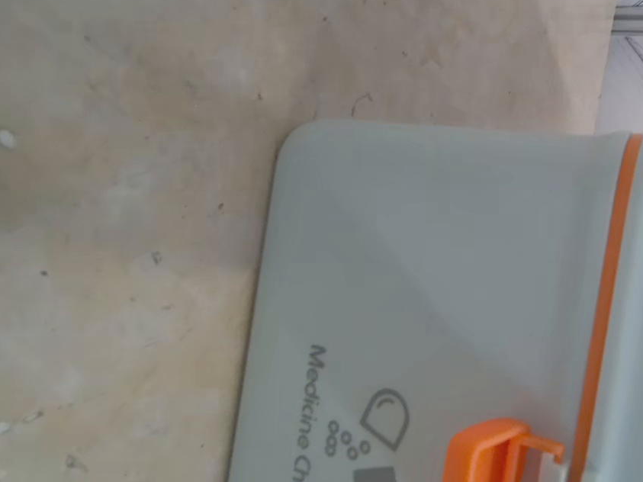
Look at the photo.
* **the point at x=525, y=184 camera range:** 15.0 cm
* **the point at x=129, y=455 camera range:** 18.1 cm
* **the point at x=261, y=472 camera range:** 20.2 cm
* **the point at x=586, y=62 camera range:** 58.1 cm
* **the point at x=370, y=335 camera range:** 17.8 cm
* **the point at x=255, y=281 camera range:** 21.1 cm
